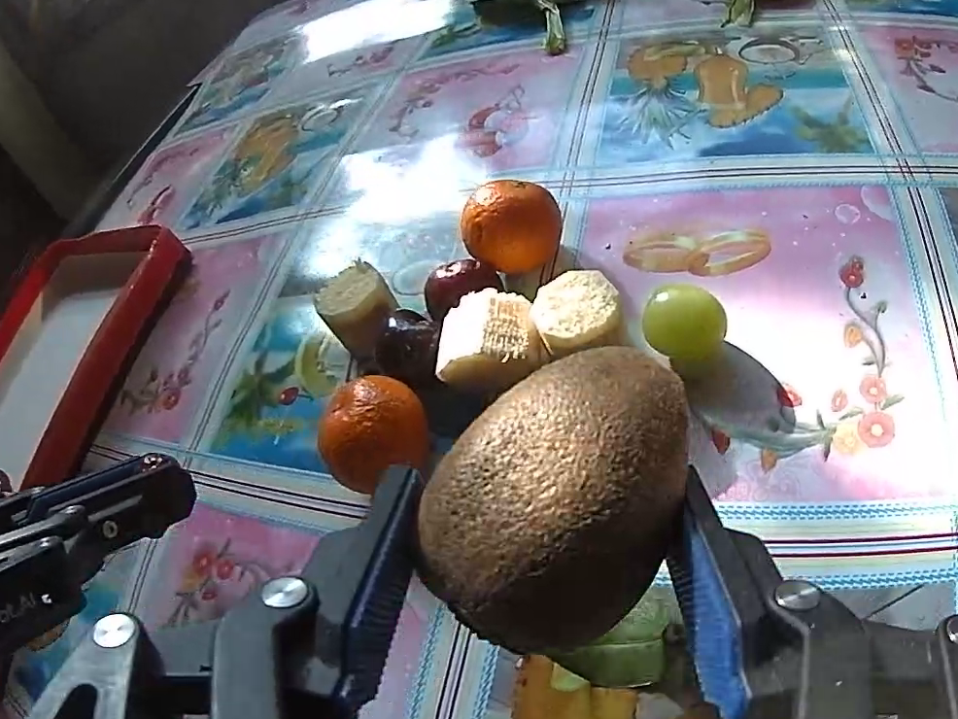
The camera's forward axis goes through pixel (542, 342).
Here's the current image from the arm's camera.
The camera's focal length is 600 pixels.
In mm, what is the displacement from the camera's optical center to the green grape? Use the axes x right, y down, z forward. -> (43, -3, 173)
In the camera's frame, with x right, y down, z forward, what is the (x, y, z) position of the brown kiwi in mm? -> (4, 26, 92)
